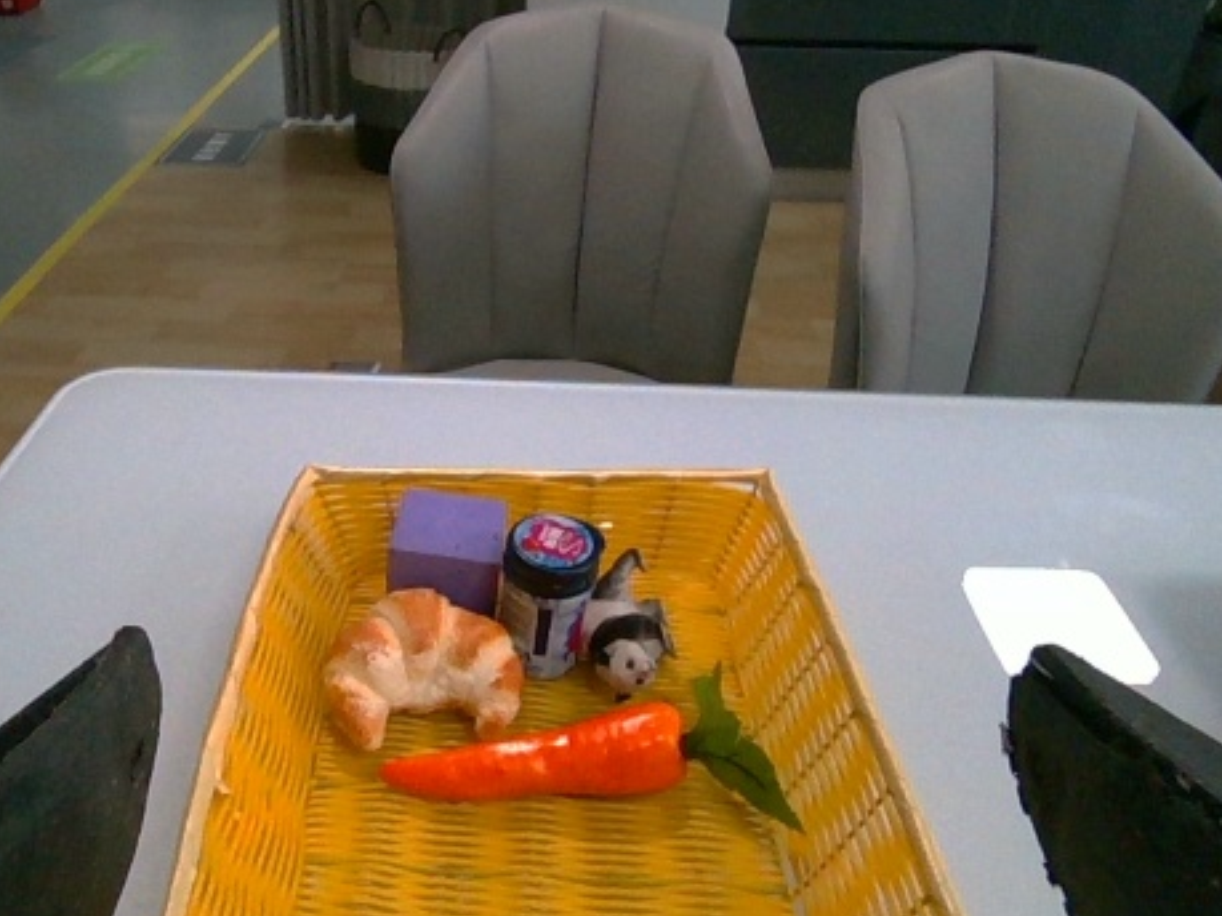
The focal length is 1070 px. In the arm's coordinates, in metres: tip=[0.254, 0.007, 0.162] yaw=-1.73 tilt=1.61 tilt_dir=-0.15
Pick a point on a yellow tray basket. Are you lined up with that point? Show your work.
Yellow tray basket: at (227, 866)
Where the gripper would land if lowered vertically: below the image
Gap right in the image ≈ -0.095 m
Gap up in the image ≈ 0.200 m
Image right, in the arm's axes = (cos(yaw), sin(yaw)) = (cos(-1.73), sin(-1.73)) = (-0.159, -0.987)
Image up, in the arm's axes = (-sin(yaw), cos(yaw)) = (0.987, -0.159)
Move = gap right × image right + gap up × image up = -0.095 × (-0.159, -0.987) + 0.200 × (0.987, -0.159) = (0.213, 0.062) m
Goal = tip + move = (0.254, 0.007) + (0.213, 0.062) = (0.467, 0.069) m
Length of the move = √(0.213² + 0.062²) = 0.222 m
Lined up (within 0.02 m)? 0.222 ≥ 0.02, so no
